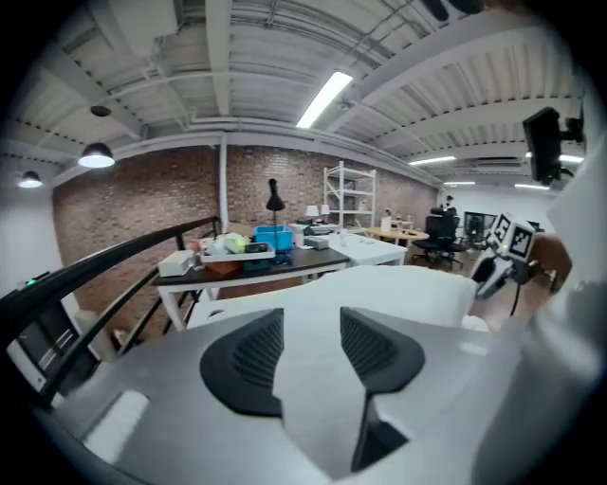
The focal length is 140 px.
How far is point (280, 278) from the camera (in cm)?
78.4
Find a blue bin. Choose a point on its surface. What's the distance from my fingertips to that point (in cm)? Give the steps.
Where the fingertips would meet: at (317, 305), depth ≈ 11.0 cm
Blue bin: at (264, 233), depth ≈ 105.0 cm
Forward = object depth − fingertip depth = 105.0 − 11.0 = 94.0 cm
Right of the fingertips ≈ -33.2 cm
Down from the fingertips ≈ -9.5 cm
Straight-line distance = √(forward² + right² + down²) = √(94.0² + (-33.2)² + (-9.5)²) = 100.1 cm
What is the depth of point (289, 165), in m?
2.794
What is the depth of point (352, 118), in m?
2.330
